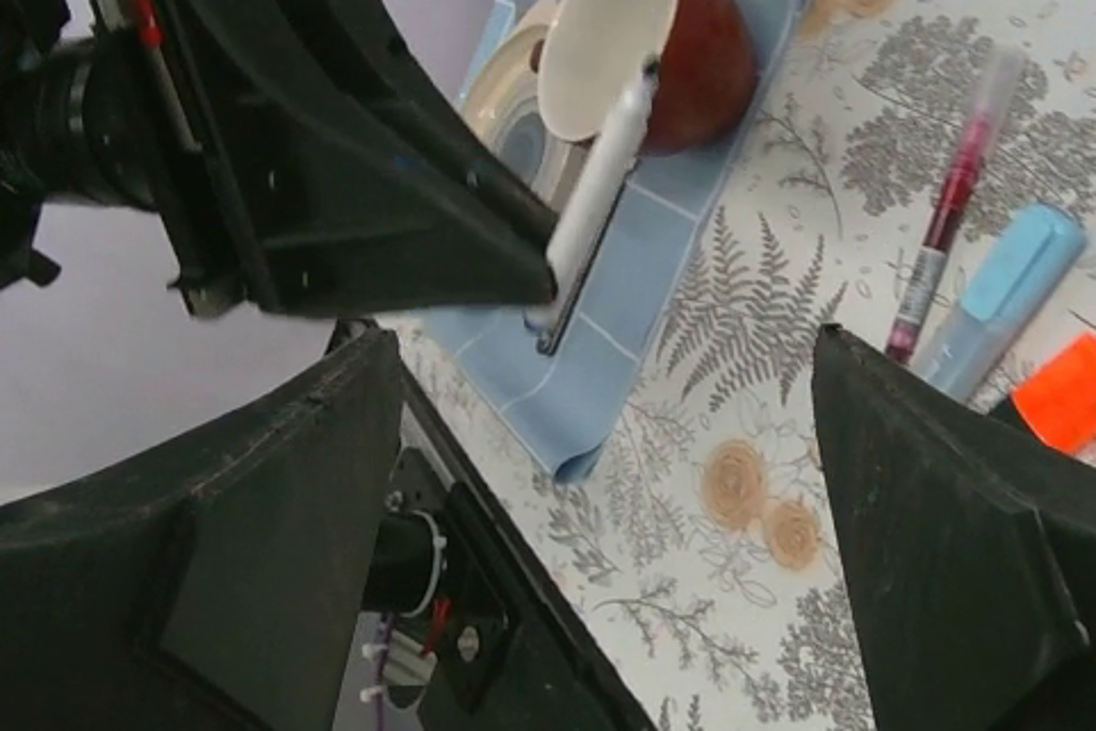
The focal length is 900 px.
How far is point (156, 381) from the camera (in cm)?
76.6
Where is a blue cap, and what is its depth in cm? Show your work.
Position in the image: (1042, 240)
Edge pixels: (973, 280), (1029, 322)
Size in pixels = sqrt((1029 - 973)**2 + (322 - 280)**2) = 70 px
Actual size ~ 2.4 cm
Depth = focal length * actual size / size in pixels = 900 * 2.4 / 70 = 30.9 cm
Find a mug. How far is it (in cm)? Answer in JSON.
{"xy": [643, 1], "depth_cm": 46.2}
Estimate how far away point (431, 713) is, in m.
0.553
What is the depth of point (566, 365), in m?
0.530
